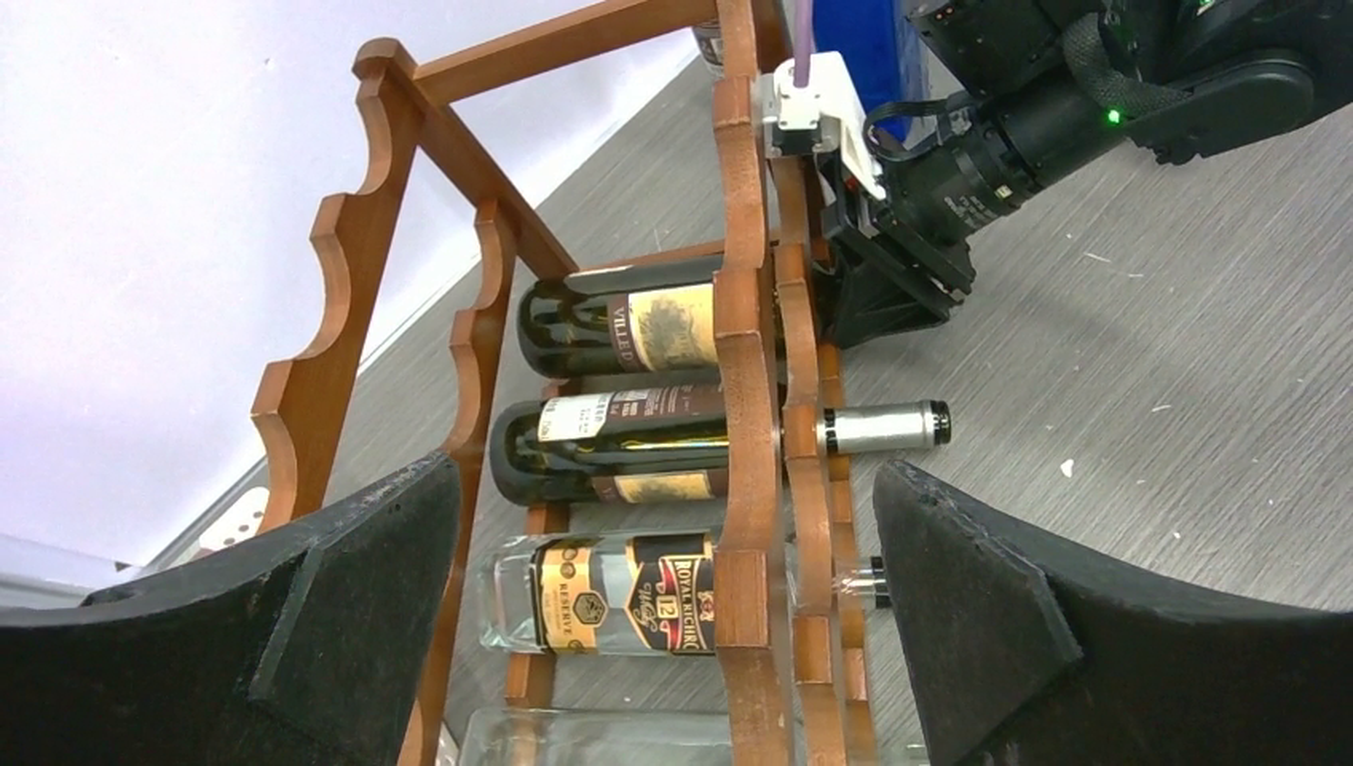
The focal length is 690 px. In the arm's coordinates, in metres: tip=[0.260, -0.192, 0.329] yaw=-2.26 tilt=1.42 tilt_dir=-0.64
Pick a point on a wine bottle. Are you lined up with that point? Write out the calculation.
Wine bottle: pixel (619, 327)
Going straight down, the gripper lands at: (737, 547)
Offset right in the image ≈ -0.116 m
Offset up in the image ≈ 0.213 m
Image right, in the arm's axes = (cos(yaw), sin(yaw)) = (cos(-2.26), sin(-2.26)) = (-0.636, -0.772)
Image up, in the arm's axes = (-sin(yaw), cos(yaw)) = (0.772, -0.636)
Move = offset right × image right + offset up × image up = -0.116 × (-0.636, -0.772) + 0.213 × (0.772, -0.636) = (0.238, -0.046) m
New position = tip + move = (0.260, -0.192) + (0.238, -0.046) = (0.498, -0.238) m
Distance to move = √(0.238² + (-0.046)²) = 0.242 m
Lined up (within 0.02 m)? 0.242 ≥ 0.02, so no
